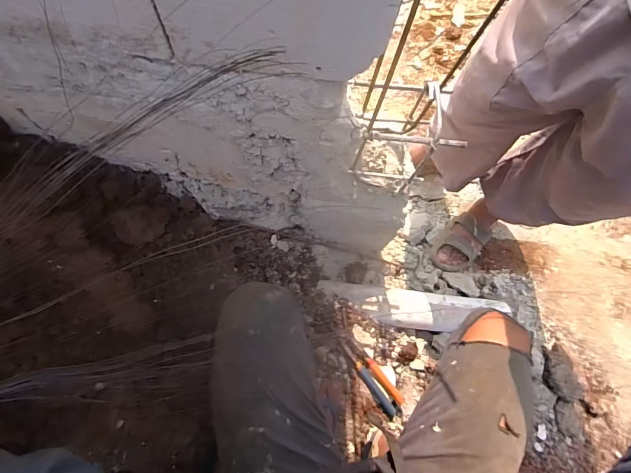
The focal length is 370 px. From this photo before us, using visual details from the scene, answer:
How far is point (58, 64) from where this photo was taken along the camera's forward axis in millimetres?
444

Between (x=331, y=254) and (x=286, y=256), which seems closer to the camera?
(x=286, y=256)

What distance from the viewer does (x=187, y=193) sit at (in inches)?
27.77

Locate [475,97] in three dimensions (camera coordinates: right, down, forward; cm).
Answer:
(27.5, -24.1, 66.1)

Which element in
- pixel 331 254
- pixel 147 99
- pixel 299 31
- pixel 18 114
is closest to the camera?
pixel 299 31

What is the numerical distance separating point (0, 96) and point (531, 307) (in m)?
1.243

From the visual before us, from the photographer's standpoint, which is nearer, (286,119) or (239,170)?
(286,119)

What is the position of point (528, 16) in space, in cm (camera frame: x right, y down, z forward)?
(28.7, -29.9, 52.2)

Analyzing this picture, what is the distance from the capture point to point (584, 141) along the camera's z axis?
52.6 cm

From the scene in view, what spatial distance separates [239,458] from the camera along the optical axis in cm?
45.6

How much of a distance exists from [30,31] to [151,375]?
49.0cm

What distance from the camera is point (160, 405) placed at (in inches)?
22.40

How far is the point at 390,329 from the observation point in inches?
34.44

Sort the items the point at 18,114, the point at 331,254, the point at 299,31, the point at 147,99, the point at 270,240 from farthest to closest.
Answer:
the point at 331,254 > the point at 270,240 > the point at 18,114 > the point at 147,99 > the point at 299,31

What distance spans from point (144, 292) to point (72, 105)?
0.295 metres

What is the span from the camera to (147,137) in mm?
578

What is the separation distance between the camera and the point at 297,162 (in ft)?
1.964

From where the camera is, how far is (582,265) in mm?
1057

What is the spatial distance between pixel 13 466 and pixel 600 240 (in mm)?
1346

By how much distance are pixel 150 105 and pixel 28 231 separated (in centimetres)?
27.1

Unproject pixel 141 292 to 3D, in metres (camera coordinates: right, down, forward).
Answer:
(-0.281, 0.090, 0.586)

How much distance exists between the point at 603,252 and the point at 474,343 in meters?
0.730

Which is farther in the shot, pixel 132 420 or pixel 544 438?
pixel 544 438
